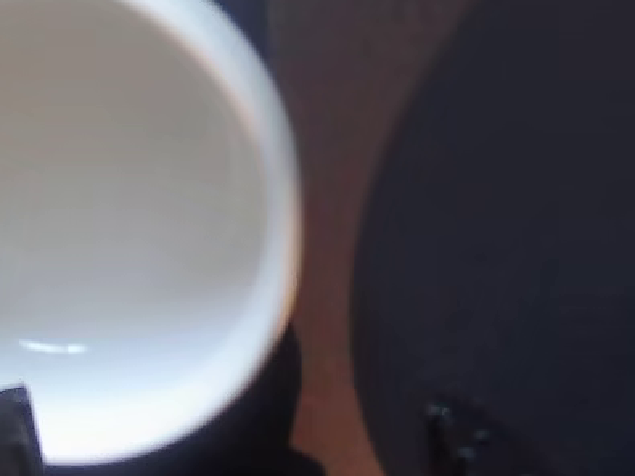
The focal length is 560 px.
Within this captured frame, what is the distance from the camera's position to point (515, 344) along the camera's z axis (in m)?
0.173

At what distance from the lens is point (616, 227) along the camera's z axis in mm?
160

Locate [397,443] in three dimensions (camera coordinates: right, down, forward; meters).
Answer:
(0.028, 0.070, 0.184)

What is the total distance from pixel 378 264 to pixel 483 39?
6.3cm

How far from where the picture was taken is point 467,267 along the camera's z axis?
163 millimetres

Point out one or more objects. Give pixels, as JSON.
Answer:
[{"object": "dish", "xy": [50, 196]}]

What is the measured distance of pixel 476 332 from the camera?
171mm

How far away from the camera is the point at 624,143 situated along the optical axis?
0.152m

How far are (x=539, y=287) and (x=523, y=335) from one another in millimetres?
16

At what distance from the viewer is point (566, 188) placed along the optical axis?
6.14 inches

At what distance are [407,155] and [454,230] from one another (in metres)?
0.026

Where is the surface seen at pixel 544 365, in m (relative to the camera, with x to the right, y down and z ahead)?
(0.072, 0.041, 0.176)

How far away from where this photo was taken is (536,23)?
5.57 inches

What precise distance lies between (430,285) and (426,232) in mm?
17

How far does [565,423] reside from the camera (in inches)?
7.25
